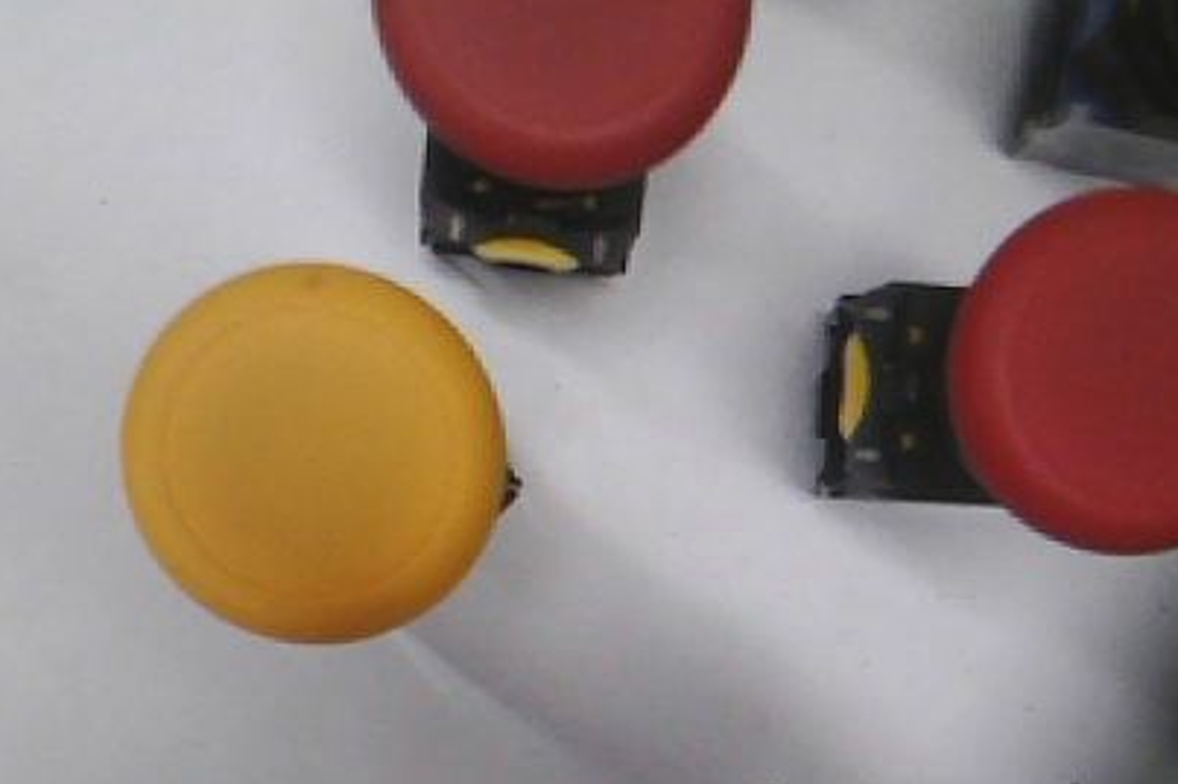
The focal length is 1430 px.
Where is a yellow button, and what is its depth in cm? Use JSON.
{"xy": [314, 431], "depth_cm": 14.3}
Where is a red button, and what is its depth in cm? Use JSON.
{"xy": [565, 80], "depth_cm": 14.3}
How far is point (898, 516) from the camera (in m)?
0.227
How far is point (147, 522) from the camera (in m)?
0.144
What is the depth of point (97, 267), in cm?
21.4
